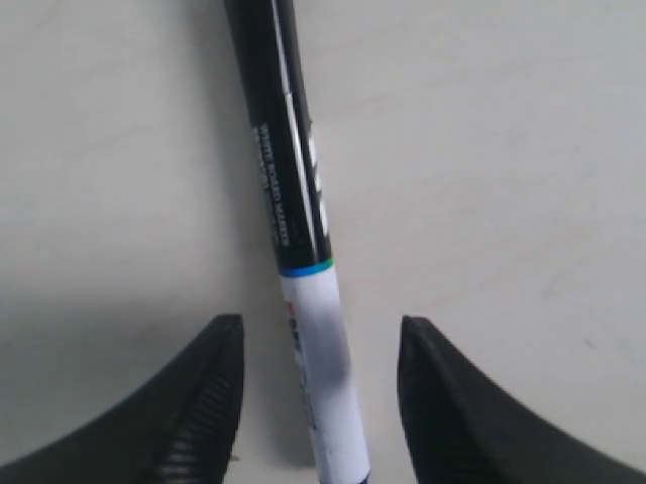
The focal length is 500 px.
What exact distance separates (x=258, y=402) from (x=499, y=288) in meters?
0.08

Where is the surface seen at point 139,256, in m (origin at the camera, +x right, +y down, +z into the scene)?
(-0.051, 0.010, 0.140)

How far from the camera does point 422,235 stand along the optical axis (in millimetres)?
137

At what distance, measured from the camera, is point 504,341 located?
0.472 feet

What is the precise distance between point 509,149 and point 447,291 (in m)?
0.04

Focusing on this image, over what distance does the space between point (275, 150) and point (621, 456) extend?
0.459ft

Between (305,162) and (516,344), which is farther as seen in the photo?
(516,344)

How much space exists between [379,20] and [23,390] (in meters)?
0.15

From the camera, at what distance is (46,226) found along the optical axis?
13.8 centimetres

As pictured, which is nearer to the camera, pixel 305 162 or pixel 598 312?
pixel 305 162

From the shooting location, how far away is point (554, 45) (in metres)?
0.12

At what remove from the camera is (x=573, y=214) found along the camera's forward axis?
13.5cm

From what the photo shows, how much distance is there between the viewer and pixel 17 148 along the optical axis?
13.3cm

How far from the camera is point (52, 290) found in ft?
0.47

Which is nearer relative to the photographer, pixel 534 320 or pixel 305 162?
pixel 305 162

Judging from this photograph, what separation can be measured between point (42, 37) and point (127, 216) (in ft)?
0.16

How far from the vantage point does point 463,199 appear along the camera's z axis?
13.4 centimetres

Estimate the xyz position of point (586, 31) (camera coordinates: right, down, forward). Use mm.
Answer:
(66, -47, 124)

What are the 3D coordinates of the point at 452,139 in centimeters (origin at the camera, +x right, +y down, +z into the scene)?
(3.5, -2.1, 13.1)

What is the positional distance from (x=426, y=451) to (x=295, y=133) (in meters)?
0.07

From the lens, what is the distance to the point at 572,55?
0.13 meters
